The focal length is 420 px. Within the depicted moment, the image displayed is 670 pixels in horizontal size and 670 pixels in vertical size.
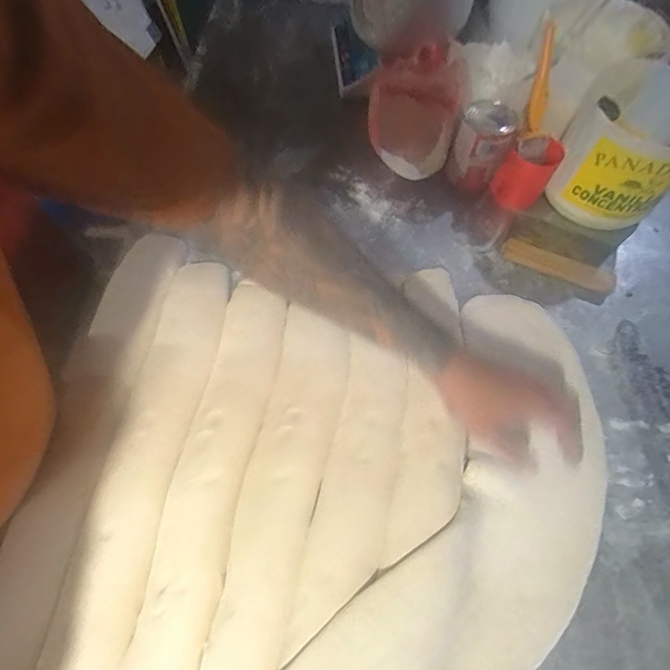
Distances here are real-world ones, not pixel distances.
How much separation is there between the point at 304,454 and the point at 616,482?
1.167 ft

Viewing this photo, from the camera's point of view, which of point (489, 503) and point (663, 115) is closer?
point (489, 503)

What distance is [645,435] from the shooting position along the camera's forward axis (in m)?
0.510

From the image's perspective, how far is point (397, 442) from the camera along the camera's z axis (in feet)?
1.542

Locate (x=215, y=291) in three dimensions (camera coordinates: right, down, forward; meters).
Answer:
(-0.162, -0.058, 0.566)

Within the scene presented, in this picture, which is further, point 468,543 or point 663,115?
point 663,115

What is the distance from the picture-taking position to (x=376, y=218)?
0.650 meters

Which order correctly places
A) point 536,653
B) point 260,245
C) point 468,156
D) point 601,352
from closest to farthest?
point 260,245 < point 536,653 < point 601,352 < point 468,156

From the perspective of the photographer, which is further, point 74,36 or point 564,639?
point 564,639

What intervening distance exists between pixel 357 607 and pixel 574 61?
75.0 centimetres

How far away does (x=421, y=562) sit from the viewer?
41.6 cm

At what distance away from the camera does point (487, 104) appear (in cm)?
62.1

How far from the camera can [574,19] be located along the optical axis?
64.5 centimetres

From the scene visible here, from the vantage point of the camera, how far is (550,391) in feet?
1.423

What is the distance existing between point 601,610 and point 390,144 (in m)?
0.706

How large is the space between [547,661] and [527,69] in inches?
30.39

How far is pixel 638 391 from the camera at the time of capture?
528mm

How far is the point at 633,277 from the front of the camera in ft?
2.045

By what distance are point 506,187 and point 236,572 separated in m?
0.621

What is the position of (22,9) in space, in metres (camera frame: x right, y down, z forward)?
(-0.153, -0.158, 0.207)

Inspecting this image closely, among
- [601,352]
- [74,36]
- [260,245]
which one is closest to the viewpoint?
[74,36]

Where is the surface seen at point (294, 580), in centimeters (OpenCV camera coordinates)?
(-4.1, 24.6, 40.8)

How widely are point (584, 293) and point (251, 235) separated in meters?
0.483
